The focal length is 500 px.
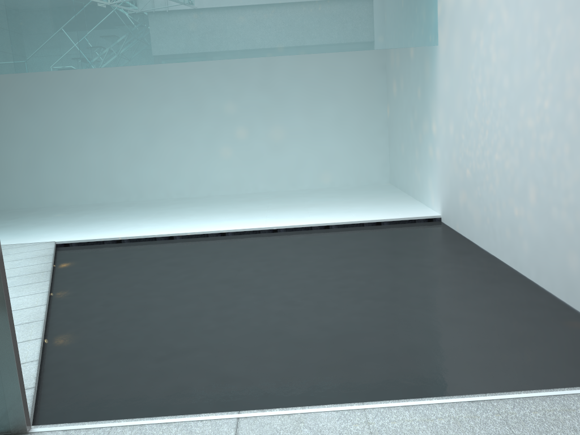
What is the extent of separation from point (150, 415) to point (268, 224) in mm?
3092

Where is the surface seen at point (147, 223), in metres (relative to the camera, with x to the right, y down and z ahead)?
(-1.52, 0.25, 5.37)

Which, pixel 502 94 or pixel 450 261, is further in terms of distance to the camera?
pixel 450 261

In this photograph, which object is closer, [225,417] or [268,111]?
[225,417]

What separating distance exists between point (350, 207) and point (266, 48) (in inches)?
76.8

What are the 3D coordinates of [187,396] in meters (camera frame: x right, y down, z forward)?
(-0.41, 0.80, 2.04)

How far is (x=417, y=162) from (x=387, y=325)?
129 inches

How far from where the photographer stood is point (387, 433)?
5.34ft

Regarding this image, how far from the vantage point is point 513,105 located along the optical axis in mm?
3172

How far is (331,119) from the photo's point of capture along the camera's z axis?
6.92 meters

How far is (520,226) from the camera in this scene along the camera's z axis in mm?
3192

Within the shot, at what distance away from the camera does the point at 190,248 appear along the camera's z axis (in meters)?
4.43

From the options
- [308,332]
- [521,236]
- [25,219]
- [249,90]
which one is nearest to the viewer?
[308,332]

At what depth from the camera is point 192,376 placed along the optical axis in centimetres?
219

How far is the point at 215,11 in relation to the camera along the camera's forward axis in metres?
4.48

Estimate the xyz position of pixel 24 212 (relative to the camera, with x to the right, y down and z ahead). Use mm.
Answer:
(-3556, 161, 6713)

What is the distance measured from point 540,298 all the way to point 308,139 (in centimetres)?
453

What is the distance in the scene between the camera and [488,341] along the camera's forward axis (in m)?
2.33

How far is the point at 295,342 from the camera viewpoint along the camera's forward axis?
246cm

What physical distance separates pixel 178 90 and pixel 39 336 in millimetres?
4775

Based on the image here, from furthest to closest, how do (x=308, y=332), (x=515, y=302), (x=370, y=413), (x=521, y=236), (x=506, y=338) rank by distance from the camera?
1. (x=521, y=236)
2. (x=515, y=302)
3. (x=308, y=332)
4. (x=506, y=338)
5. (x=370, y=413)

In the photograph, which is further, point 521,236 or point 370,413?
point 521,236

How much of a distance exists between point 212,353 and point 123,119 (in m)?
5.19
